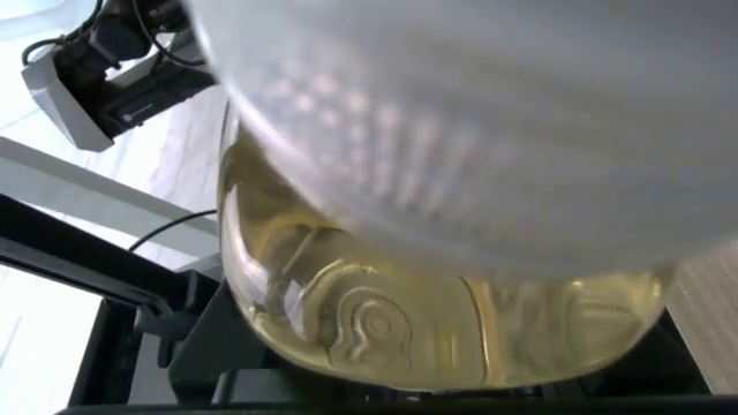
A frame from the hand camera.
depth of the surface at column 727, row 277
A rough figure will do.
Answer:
0.27 meters
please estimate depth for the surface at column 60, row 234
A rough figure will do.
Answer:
0.24 meters
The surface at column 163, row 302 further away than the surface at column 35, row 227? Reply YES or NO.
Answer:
YES
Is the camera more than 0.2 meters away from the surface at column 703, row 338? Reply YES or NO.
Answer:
YES
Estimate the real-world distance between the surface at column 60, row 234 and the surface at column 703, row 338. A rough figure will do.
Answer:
0.44 meters
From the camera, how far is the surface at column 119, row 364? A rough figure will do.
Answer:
0.39 meters
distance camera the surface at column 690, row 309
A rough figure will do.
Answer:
0.27 meters
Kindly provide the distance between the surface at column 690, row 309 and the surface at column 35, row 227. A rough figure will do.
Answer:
0.45 meters
